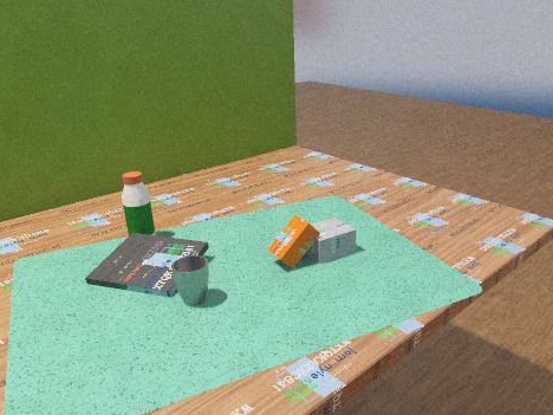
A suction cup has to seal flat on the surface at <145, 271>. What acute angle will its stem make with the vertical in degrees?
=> 8
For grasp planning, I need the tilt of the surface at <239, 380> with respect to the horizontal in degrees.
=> 1
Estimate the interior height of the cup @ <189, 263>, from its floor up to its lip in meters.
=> 0.054
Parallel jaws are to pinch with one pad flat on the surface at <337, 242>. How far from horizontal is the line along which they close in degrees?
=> 1
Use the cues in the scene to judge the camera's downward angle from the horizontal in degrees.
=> 23
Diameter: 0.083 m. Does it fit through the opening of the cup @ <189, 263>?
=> No
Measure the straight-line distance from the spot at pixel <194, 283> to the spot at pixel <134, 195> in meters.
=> 0.246
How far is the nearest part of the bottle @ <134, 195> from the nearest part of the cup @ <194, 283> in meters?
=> 0.189
